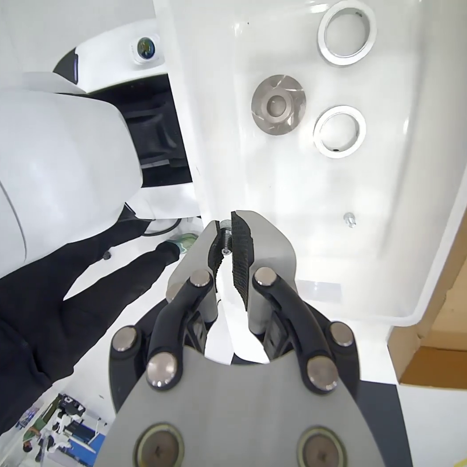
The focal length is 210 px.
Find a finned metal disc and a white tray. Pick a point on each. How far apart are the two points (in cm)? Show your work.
Finned metal disc: pixel (279, 110), depth: about 20.5 cm
White tray: pixel (392, 176), depth: about 22.1 cm
Difference across the image: about 14.1 cm
Depth difference = 22.1 - 20.5 = 1.6 cm
Total distance = sqrt(difference across the image^2 + depth difference^2) = sqrt(14.1^2 + 1.6^2) = 14.2 cm
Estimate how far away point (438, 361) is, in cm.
30.1
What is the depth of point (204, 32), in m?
0.205
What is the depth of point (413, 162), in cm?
20.9
